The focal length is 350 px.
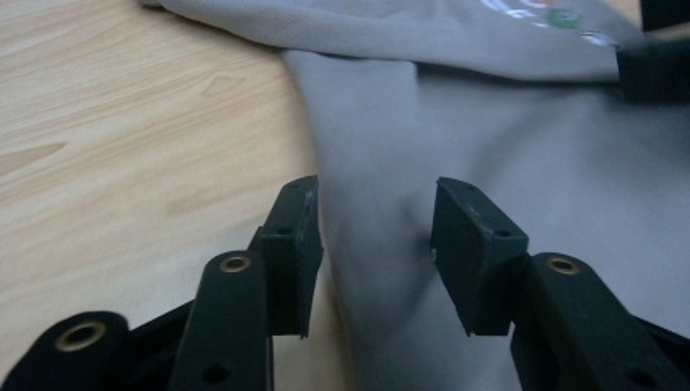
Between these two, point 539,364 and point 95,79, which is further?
point 95,79

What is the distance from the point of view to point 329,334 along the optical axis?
0.12 m

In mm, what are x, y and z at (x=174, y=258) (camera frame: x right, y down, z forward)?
(-64, 23, 132)

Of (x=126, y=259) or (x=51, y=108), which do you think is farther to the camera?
(x=51, y=108)

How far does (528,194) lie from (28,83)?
0.23m

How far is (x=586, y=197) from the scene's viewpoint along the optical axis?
117mm

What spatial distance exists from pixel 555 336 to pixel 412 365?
4.2 centimetres

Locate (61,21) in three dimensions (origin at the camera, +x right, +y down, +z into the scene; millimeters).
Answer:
(-161, -99, 199)

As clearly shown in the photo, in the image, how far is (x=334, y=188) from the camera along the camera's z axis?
0.374ft

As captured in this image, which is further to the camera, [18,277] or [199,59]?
[199,59]

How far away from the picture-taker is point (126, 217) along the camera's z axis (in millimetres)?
140

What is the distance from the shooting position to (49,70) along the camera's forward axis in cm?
18.0

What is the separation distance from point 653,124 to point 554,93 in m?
0.04

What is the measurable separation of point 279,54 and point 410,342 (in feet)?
0.51

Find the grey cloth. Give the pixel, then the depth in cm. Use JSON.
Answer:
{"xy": [456, 147], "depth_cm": 13.1}

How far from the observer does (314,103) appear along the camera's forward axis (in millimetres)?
153

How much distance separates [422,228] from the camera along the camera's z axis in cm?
10.5

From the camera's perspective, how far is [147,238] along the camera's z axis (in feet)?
0.45
